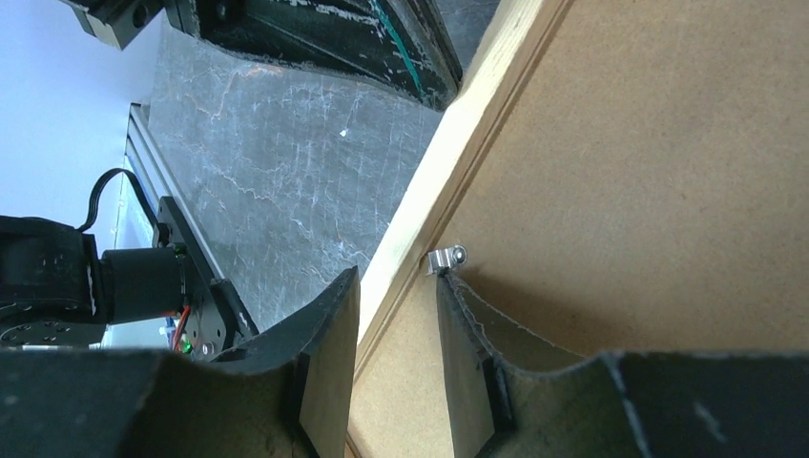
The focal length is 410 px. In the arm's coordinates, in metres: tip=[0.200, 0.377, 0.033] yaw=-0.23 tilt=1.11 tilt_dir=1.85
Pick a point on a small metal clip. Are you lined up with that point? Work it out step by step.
Small metal clip: at (445, 258)
Where the gripper would land if lowered straight down: (426, 274)
Error right in the image ≈ 0.010 m
Error up in the image ≈ 0.006 m
Image right, in the arm's axes = (cos(yaw), sin(yaw)) = (cos(-0.23), sin(-0.23)) = (0.974, -0.228)
Image up, in the arm's axes = (-sin(yaw), cos(yaw)) = (0.228, 0.974)
Move = error right × image right + error up × image up = 0.010 × (0.974, -0.228) + 0.006 × (0.228, 0.974) = (0.011, 0.004) m
Target = tip + move = (0.200, 0.377) + (0.011, 0.004) = (0.211, 0.381) m
Distance to move = √(0.011² + 0.004²) = 0.012 m
Lined up (within 0.02 m)? 0.012 < 0.02, so yes
